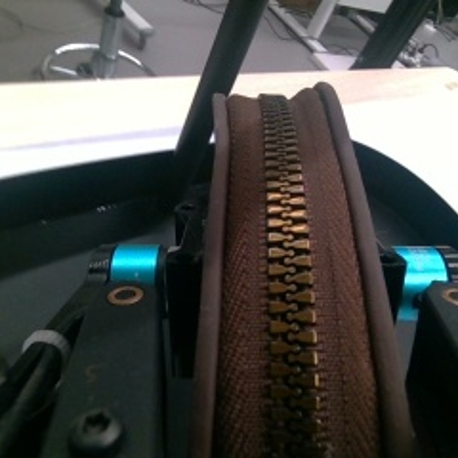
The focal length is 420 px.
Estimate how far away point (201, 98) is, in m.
0.15
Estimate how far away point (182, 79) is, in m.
0.30
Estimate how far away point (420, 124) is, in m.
0.38
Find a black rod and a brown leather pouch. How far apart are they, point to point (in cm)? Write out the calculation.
Black rod: at (229, 33), depth ≈ 13.5 cm
Brown leather pouch: at (300, 392), depth ≈ 6.5 cm
Offset in the image plane ≈ 9.0 cm
Depth offset = 13.5 - 6.5 = 7.0 cm
Total distance = √(offset in the image plane² + depth offset²) = √(9.0² + 7.0²) = 11.4 cm
